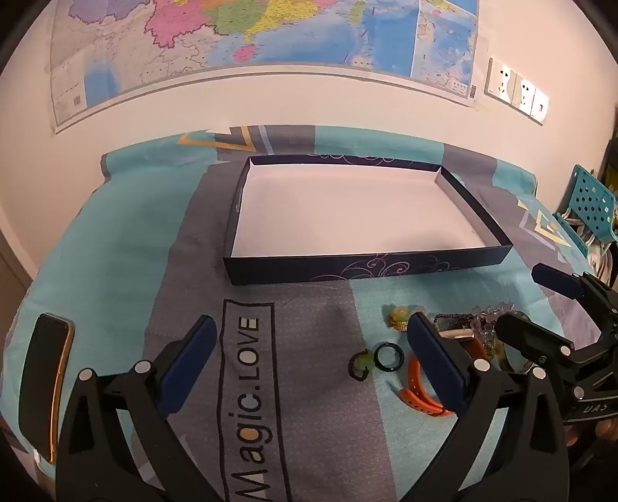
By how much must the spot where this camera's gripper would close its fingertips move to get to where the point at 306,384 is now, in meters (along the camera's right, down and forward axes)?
(-0.003, 0.052, 0.004)

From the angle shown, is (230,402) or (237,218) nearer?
(230,402)

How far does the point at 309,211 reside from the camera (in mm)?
256

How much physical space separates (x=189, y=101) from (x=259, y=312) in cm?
37.0

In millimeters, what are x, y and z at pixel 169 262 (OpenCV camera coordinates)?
(-134, 12, 195)

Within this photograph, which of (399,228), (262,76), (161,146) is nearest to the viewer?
(399,228)

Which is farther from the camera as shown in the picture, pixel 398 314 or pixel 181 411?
pixel 398 314

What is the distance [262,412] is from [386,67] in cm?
46.3

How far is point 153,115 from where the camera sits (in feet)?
1.01

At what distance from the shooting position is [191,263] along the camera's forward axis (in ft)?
0.65

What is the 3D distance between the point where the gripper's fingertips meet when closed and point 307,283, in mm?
61

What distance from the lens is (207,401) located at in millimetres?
118

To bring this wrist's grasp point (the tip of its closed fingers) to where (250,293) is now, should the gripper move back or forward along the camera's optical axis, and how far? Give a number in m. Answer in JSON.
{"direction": "forward", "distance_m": 0.050}

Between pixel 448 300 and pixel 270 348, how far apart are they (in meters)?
0.15

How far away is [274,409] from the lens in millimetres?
121

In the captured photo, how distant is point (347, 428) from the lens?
0.372ft

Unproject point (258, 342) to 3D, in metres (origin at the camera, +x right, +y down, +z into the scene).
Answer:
(-0.037, 0.065, 0.153)

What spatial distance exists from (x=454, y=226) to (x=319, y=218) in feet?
0.57

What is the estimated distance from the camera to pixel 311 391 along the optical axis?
0.430 feet

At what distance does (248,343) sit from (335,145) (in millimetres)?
335

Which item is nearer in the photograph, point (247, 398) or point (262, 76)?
point (247, 398)

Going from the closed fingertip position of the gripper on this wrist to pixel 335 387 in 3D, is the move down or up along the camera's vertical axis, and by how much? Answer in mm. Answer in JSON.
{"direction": "down", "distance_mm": 54}

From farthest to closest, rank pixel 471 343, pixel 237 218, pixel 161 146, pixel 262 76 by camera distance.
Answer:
pixel 161 146 > pixel 262 76 > pixel 237 218 > pixel 471 343

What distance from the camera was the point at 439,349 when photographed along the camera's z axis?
0.08 m

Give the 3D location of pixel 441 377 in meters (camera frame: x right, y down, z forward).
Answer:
(0.049, 0.048, 0.069)

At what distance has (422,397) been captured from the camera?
12.0cm

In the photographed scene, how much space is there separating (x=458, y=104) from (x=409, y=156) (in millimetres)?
160
